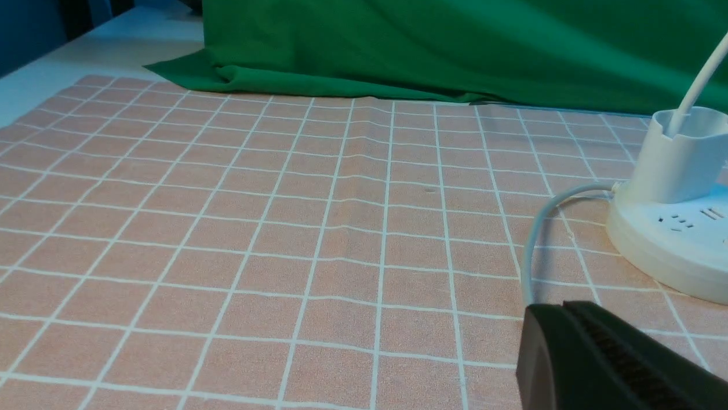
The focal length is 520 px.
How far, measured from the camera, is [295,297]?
326 millimetres

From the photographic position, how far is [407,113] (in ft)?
1.897

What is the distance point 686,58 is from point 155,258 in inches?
22.92

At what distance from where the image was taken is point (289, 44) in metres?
0.616

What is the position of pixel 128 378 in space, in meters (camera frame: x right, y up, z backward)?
(-0.121, -0.090, -0.271)

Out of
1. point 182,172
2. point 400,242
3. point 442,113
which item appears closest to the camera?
point 400,242

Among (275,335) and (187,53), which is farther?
(187,53)

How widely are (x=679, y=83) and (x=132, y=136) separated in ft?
1.918

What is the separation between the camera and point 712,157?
36.7 cm

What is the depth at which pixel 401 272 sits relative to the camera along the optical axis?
351 mm

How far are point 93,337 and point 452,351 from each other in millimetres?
202

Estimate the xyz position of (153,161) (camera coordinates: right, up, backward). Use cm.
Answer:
(-18.6, 3.8, -46.4)

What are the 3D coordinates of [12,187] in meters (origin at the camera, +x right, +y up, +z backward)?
(-0.281, 0.014, -0.420)

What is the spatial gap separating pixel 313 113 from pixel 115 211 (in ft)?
0.786

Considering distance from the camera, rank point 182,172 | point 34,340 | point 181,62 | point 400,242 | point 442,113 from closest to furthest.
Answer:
point 34,340 < point 400,242 < point 182,172 < point 442,113 < point 181,62

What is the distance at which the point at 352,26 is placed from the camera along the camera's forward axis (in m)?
0.600

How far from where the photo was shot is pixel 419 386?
27.3 cm

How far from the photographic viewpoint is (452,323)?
0.313 meters

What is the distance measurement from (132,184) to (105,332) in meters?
0.167

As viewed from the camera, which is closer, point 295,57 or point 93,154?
point 93,154

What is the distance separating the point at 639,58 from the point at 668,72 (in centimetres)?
3.7

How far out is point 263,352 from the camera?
0.289 meters

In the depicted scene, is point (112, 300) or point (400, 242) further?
point (400, 242)
